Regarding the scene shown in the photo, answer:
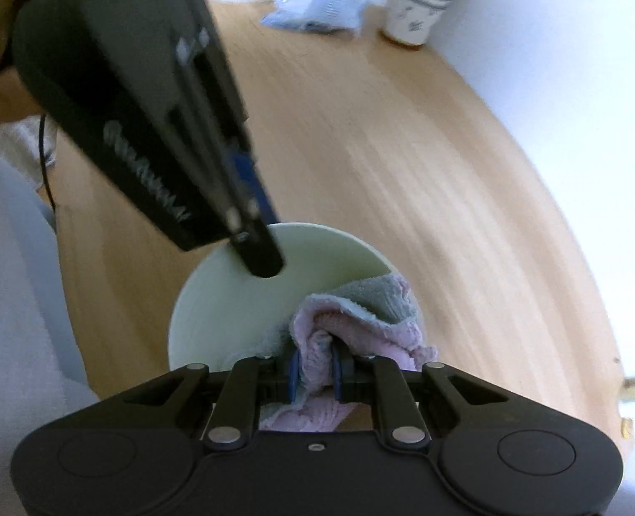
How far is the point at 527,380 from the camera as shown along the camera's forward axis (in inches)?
6.99

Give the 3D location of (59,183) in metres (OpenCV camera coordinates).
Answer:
(-0.202, -0.062, 0.180)

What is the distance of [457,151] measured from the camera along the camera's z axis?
24.6 cm

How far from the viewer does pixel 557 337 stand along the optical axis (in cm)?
19.4

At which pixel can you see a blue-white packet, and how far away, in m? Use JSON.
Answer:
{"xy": [315, 13], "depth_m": 0.283}

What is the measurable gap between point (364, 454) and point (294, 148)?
20.5 cm

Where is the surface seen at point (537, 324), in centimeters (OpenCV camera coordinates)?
(17.0, 4.9, 19.5)

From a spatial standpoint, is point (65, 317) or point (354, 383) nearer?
point (354, 383)

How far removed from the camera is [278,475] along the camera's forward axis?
0.04 m

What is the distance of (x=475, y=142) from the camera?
0.841ft

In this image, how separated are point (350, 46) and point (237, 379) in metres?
0.34

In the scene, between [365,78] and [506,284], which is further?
[365,78]

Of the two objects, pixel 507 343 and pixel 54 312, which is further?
pixel 507 343

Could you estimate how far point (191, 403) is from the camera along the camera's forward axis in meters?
0.07

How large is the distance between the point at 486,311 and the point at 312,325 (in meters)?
0.14

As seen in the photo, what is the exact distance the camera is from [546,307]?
0.20 meters

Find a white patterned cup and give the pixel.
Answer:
[416,13]

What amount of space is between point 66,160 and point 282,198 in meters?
0.19

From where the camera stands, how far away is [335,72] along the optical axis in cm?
26.2
